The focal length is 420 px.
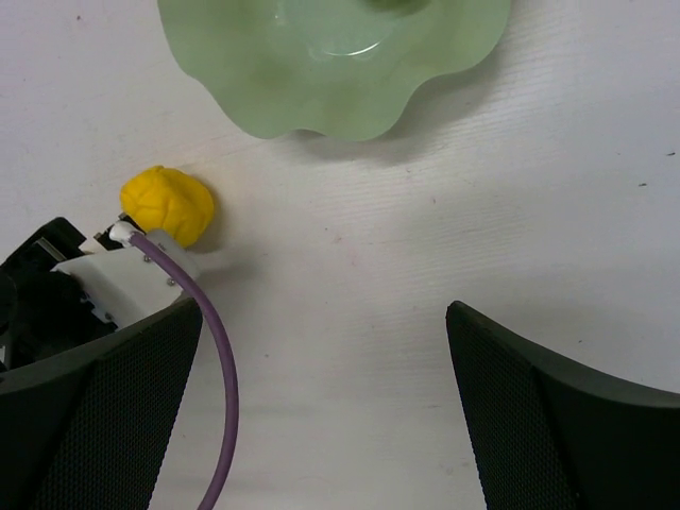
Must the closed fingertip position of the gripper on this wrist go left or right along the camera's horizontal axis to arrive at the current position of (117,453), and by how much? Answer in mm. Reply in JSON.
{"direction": "left", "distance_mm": 45}

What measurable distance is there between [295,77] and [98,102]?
20.2 cm

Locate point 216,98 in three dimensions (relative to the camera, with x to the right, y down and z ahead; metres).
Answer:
(-0.077, -0.101, 0.257)

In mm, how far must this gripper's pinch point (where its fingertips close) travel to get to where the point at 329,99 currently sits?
169

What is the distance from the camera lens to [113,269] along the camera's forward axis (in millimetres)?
233

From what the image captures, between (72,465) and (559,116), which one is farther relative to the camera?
(559,116)

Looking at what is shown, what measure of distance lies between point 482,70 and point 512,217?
97mm

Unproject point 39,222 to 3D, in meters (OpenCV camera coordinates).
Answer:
(-0.305, -0.039, 0.418)

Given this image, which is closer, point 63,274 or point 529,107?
point 63,274

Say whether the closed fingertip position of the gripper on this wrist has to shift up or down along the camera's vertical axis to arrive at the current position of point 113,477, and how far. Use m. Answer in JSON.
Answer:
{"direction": "down", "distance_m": 0.033}

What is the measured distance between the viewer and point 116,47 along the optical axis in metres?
0.348

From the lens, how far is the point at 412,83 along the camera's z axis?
0.739 ft

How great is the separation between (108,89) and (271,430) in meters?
0.335

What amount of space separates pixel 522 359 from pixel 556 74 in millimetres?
232

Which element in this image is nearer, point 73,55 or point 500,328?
point 500,328

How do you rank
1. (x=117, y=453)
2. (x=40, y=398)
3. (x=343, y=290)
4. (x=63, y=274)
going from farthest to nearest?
1. (x=343, y=290)
2. (x=63, y=274)
3. (x=117, y=453)
4. (x=40, y=398)

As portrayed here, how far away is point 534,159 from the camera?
10.52 inches

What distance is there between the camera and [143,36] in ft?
1.109

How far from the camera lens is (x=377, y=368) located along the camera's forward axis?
0.331m

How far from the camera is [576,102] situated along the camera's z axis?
254mm

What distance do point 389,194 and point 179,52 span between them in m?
0.167

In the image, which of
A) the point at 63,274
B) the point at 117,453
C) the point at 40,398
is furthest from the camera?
the point at 63,274

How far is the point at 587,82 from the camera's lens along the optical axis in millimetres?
250

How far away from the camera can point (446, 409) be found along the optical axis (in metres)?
0.320

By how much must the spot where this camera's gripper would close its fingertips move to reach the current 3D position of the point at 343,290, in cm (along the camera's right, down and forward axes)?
(0.9, 0.6, 17.8)

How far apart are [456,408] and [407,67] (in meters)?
0.243

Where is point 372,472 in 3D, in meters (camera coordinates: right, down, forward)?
(0.027, 0.179, 0.352)
